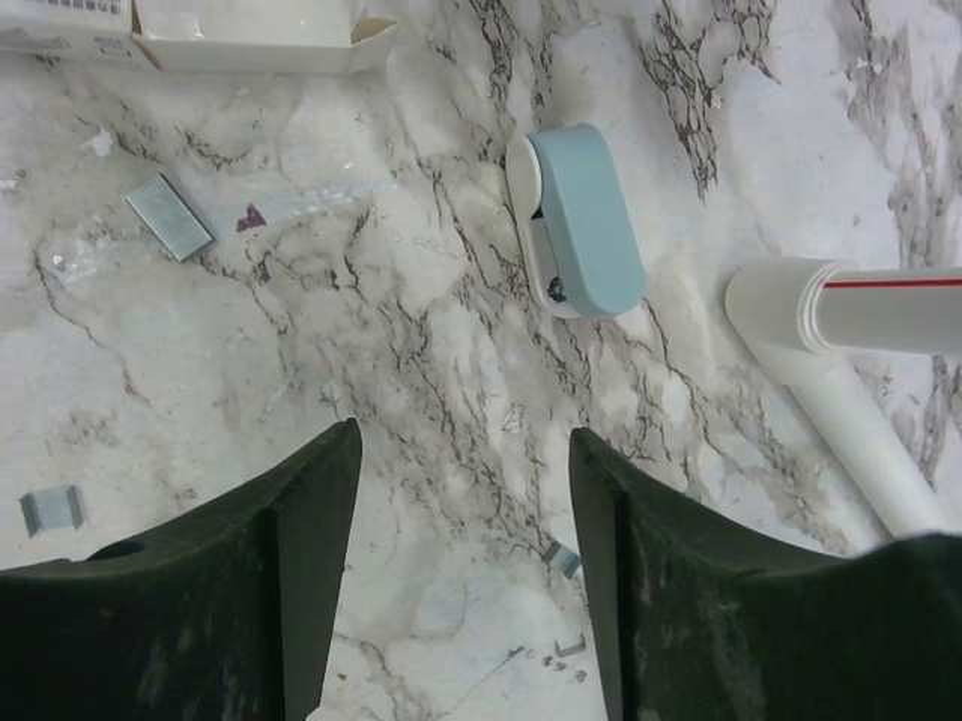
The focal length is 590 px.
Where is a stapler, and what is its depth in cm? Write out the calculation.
Position in the image: (579, 247)
Edge pixels: (555, 129), (596, 318)
Span in the image = √((596 − 555)² + (318 − 129)²) = 193 px
Real span ≈ 6.2 cm
Depth = focal length × real span ÷ span in the image = 590 × 6.2 ÷ 193 = 19.0 cm
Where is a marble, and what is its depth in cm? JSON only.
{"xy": [792, 126], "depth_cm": 24.3}
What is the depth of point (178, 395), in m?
0.190
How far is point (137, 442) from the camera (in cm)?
18.8
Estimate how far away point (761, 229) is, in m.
0.246
